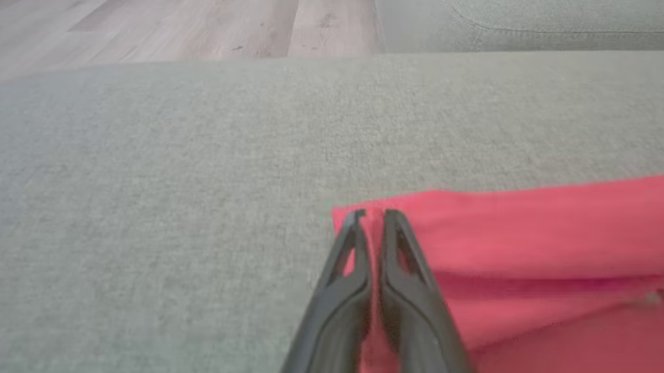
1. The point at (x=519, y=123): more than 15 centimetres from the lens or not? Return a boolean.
True
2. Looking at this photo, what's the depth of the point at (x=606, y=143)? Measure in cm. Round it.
19 centimetres
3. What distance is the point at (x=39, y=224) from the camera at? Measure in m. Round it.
0.18 metres
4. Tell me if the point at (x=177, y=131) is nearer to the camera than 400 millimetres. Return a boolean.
True
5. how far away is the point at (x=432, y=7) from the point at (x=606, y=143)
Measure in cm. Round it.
44 centimetres
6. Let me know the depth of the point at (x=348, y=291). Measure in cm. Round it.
8 centimetres
